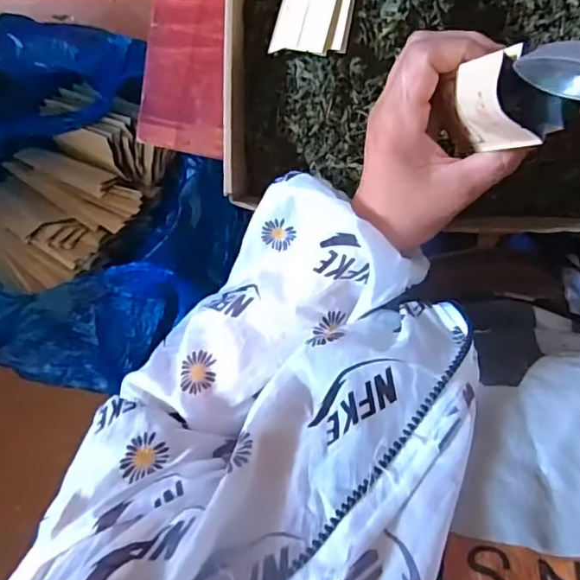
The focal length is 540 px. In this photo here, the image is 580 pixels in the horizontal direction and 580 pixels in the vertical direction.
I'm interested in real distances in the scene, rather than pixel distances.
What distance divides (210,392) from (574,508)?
0.22 m

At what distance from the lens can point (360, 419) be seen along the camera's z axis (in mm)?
251

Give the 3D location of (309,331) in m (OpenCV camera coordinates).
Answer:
(0.014, 0.025, 0.349)

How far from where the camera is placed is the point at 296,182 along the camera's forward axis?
33.2 centimetres

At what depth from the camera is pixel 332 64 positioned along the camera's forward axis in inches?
14.03

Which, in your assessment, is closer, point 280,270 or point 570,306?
point 280,270

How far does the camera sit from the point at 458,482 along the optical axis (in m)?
0.22

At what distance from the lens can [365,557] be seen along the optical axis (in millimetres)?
208

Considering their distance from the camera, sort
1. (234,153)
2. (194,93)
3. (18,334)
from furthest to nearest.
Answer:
(18,334), (194,93), (234,153)

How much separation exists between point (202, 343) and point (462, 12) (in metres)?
0.29

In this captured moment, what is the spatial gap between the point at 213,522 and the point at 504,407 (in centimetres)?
13.7

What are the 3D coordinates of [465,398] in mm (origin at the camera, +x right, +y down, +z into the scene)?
(81, 48, 244)

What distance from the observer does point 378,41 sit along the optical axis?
1.137ft

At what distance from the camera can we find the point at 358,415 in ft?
0.83

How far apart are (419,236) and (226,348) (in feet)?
0.46

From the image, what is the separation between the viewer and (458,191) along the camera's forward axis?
29.7cm

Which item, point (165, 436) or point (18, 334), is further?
point (18, 334)

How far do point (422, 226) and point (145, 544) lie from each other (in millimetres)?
206

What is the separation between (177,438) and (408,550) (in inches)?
6.57

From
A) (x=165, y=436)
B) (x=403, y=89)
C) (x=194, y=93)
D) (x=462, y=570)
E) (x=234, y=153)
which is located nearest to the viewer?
(x=462, y=570)

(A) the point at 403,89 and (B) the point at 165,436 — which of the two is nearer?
(A) the point at 403,89

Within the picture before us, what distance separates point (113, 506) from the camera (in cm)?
28.2

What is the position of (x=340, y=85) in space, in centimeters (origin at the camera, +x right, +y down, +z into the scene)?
(3.6, -14.4, 36.5)
